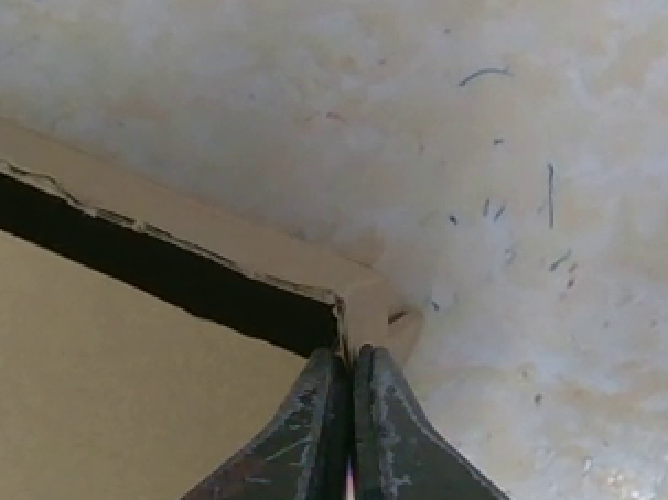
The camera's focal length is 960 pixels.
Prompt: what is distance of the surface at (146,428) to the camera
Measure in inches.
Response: 7.4 in

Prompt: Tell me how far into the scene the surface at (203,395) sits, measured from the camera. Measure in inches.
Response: 7.3 in

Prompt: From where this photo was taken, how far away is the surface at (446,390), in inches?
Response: 14.5 in

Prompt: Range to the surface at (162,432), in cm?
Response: 18.8 cm

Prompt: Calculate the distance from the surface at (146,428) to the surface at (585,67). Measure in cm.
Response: 25.2 cm

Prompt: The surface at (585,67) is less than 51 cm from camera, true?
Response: yes

